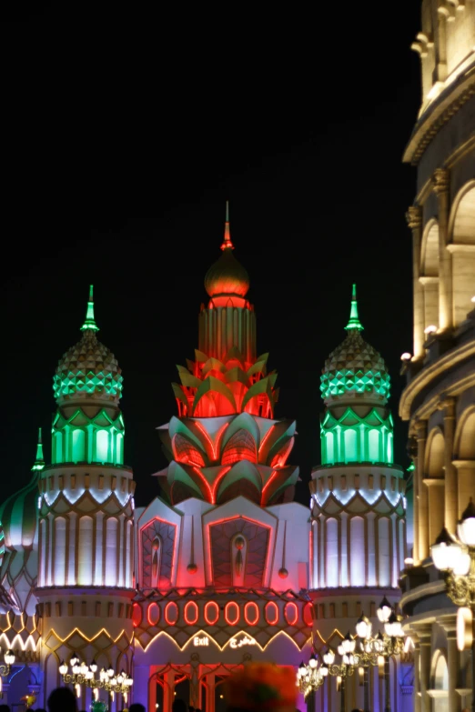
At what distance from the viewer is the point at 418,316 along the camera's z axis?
32656 millimetres

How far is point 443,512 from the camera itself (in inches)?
1214

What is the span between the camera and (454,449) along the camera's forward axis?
28.8 metres

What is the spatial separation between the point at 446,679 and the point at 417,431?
19.2ft

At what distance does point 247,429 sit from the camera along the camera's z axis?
75250mm

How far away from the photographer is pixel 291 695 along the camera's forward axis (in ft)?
22.0

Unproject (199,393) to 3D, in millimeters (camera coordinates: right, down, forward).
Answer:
(-2106, 2081, 76750)

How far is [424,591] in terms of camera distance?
29.8 metres

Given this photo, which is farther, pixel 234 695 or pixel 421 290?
pixel 421 290

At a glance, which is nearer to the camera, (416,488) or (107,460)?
(416,488)

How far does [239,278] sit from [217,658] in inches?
864

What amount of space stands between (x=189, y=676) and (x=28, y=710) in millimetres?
56455

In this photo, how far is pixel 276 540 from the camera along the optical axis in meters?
72.9

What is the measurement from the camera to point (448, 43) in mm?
31219

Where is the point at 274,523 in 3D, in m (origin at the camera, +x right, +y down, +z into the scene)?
(1.95, 8.84, 72.62)

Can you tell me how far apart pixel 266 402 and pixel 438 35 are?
4765 cm

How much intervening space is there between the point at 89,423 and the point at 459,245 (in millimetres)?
44053

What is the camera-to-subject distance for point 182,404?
259ft

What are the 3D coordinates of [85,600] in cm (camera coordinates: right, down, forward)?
(-766, 1230, 6912)

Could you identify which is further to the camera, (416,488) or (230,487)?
(230,487)

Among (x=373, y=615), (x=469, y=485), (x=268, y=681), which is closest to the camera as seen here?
(x=268, y=681)

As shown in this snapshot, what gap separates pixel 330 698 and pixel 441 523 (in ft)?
128

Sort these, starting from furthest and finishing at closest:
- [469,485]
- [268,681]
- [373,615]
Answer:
[373,615]
[469,485]
[268,681]
